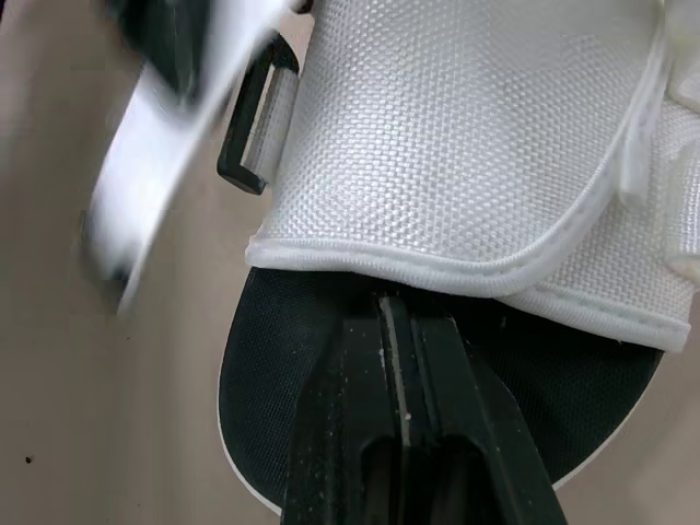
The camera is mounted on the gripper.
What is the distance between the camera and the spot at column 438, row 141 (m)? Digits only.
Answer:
0.082
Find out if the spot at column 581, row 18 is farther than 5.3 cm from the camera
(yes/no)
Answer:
Yes.
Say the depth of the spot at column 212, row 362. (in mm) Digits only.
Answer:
119
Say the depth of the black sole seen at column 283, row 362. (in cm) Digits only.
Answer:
10.0
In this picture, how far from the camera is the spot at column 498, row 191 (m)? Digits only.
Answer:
0.080
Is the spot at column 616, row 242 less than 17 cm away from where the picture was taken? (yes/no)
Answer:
Yes.
